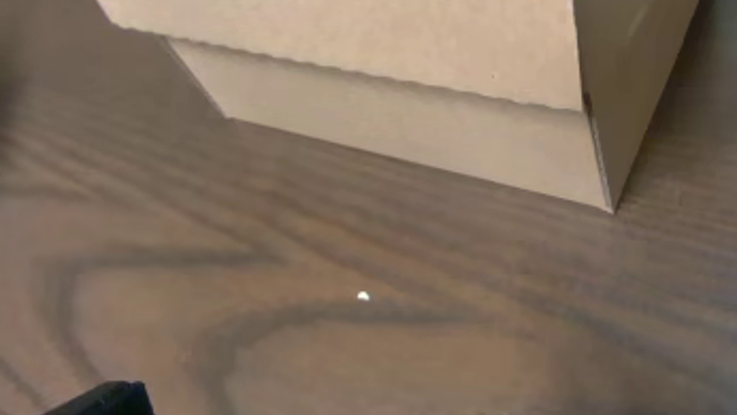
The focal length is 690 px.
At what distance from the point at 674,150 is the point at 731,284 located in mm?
56

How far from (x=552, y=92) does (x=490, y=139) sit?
5.6 centimetres

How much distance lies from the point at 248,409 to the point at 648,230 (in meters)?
0.149

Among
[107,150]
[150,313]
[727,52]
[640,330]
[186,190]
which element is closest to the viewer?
[640,330]

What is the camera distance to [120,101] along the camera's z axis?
1.246 feet

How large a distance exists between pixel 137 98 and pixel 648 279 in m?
0.275

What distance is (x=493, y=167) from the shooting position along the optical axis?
25.0 centimetres

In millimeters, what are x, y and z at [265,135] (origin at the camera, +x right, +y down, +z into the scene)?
(-45, -33, 322)

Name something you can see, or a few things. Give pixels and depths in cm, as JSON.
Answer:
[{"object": "box", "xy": [414, 24], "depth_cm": 18.8}]

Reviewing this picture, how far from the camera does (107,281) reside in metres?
0.307

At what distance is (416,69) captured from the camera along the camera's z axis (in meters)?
0.202

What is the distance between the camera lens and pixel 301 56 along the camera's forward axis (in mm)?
229

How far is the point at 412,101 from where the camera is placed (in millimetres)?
238

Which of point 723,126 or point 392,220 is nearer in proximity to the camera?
point 723,126

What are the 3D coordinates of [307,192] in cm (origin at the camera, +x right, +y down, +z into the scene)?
(-2.4, -0.6, 29.2)

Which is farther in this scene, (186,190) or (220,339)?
(186,190)

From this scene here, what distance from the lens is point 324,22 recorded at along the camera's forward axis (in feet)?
0.689

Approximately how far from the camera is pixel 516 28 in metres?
0.168
